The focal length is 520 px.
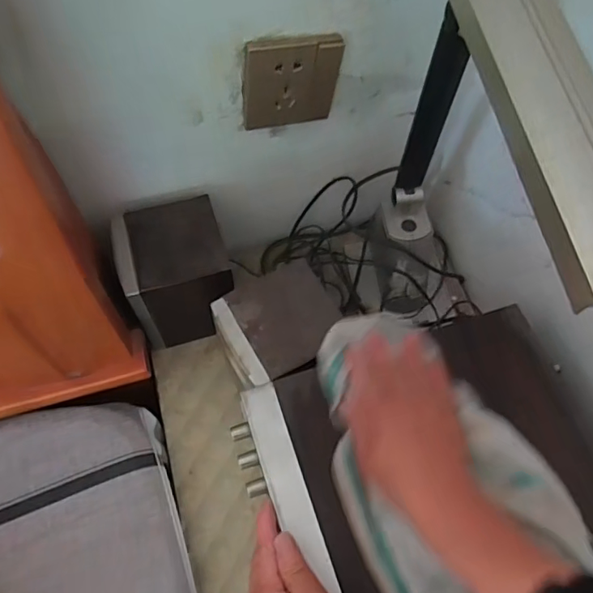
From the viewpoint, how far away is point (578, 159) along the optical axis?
26.5cm

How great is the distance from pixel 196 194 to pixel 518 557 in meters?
0.427

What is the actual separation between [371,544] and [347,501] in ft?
0.116

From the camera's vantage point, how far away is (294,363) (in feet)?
1.524

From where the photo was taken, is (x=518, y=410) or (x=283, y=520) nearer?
(x=283, y=520)

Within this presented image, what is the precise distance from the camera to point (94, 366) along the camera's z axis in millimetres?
509

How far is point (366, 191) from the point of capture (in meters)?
0.623

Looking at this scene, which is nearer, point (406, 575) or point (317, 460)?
point (406, 575)

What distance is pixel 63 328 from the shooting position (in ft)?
1.459

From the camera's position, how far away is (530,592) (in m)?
0.296

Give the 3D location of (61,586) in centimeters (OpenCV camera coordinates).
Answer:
(-21.2, 26.1, 46.8)

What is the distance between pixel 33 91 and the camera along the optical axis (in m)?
0.432

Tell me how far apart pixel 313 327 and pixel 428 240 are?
0.867ft

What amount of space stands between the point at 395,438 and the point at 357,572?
0.107 metres

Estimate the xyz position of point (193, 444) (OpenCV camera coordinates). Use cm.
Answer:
(-11.3, 16.2, 57.1)

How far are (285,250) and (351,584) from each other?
1.274 ft

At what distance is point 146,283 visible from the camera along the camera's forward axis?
1.644 feet

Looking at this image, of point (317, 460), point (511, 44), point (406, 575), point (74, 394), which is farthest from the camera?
point (74, 394)

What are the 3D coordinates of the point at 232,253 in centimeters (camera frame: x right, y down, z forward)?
(-7.9, -5.3, 64.3)

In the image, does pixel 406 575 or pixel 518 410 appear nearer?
pixel 406 575

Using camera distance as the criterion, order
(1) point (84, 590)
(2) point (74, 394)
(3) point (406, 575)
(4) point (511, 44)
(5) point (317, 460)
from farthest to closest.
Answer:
(2) point (74, 394) > (1) point (84, 590) > (5) point (317, 460) > (3) point (406, 575) > (4) point (511, 44)

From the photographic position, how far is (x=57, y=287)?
0.399m

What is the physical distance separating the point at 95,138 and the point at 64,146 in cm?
2.9
